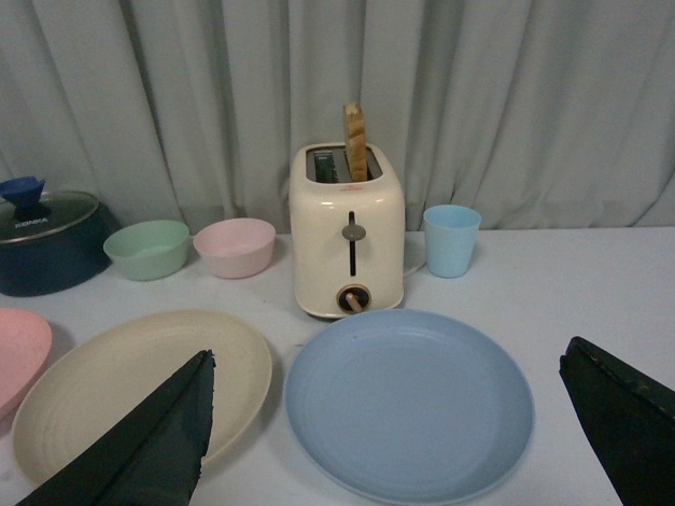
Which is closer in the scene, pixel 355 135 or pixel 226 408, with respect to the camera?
pixel 226 408

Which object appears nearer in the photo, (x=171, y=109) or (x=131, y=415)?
(x=131, y=415)

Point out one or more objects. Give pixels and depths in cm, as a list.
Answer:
- blue plate (408, 402): 40.8 cm

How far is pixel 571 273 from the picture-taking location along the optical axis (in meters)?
0.608

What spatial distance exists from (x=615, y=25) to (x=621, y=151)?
0.183 metres

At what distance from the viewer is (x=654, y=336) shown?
492 millimetres

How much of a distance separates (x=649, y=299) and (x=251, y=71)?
60.1 cm

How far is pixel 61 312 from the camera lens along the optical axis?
565 mm

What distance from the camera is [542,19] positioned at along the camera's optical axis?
0.546m

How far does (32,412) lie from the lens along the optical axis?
0.385 meters

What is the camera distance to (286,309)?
0.554 meters

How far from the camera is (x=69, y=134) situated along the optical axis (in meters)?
0.626

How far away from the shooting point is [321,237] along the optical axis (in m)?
0.465

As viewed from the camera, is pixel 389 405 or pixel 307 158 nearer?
pixel 389 405

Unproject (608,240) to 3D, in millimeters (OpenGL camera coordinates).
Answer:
(435, 20, -684)

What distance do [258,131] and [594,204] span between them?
1.785 feet

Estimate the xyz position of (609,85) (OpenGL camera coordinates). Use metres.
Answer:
(0.373, 0.230, -0.585)

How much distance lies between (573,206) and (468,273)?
23.6 centimetres
